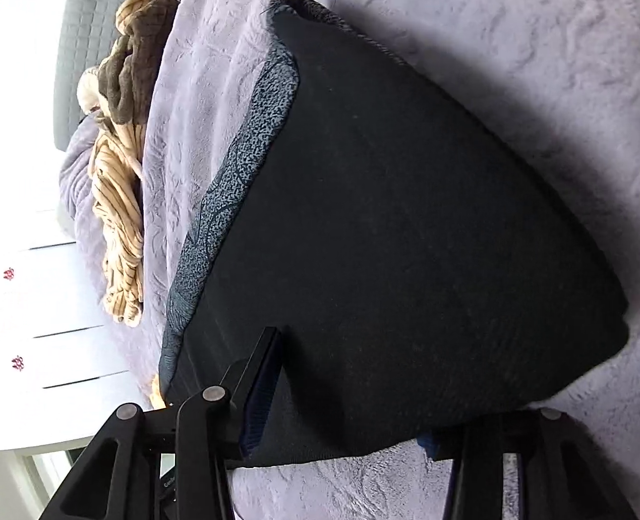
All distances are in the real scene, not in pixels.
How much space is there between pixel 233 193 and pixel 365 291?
8.7cm

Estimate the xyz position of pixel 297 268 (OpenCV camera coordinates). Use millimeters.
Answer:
(-9, 4, 120)

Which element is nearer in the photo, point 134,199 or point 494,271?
point 494,271

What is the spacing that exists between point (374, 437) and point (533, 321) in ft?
0.224

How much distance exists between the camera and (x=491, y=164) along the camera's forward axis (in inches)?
2.32

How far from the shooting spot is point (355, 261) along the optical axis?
0.098 metres

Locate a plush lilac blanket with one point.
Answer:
[568, 43]

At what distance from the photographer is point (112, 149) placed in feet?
1.685

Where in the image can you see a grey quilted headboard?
(92, 9)

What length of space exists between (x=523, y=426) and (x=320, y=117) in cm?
11.7

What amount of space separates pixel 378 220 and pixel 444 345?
1.61 inches

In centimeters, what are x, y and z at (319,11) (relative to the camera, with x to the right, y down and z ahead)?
(-0.2, -9.6, 8.9)

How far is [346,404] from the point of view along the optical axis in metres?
0.102

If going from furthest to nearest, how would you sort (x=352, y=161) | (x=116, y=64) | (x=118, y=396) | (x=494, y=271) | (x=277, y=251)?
(x=118, y=396)
(x=116, y=64)
(x=277, y=251)
(x=352, y=161)
(x=494, y=271)

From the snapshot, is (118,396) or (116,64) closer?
(116,64)

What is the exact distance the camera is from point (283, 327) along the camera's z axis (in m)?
0.127

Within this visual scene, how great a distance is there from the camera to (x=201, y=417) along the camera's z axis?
0.069 metres

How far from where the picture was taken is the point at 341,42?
0.079 metres

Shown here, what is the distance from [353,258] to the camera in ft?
0.325

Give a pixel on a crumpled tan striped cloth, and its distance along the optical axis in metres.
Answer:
[119,216], 0.529 metres
